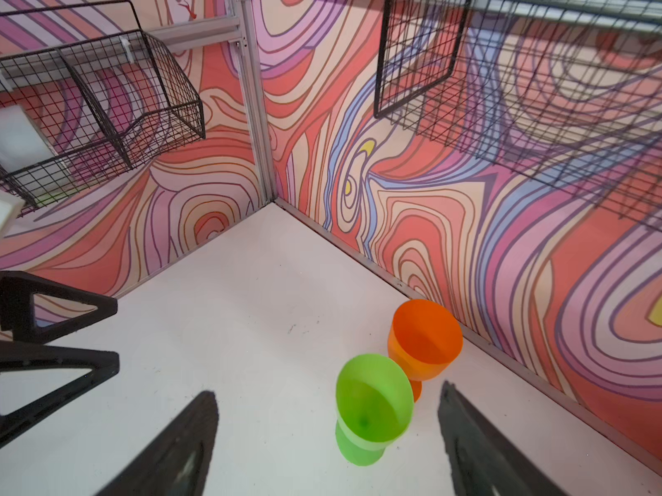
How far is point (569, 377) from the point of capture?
46.1 centimetres

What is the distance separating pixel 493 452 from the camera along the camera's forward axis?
6.6cm

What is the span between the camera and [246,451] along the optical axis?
39.7 cm

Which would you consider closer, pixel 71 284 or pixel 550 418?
pixel 550 418

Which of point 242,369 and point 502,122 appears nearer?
point 502,122

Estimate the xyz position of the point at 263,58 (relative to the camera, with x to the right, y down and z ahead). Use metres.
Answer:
(-0.143, -0.372, 0.580)

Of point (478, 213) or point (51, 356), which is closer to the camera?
point (51, 356)

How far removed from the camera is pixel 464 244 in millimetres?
479

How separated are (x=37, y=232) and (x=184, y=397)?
373mm

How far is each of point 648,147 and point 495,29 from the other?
0.630ft

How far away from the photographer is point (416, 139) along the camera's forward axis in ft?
1.467

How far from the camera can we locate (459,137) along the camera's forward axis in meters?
0.404

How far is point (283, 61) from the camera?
0.548m

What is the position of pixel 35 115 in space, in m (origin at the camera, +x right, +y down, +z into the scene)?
(-0.429, -0.180, 0.390)

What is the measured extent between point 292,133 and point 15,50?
43.2 centimetres

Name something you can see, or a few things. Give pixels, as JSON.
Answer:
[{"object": "green wine glass", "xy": [372, 403]}]

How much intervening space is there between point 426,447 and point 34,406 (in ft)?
1.440

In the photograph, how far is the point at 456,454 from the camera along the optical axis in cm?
8.4
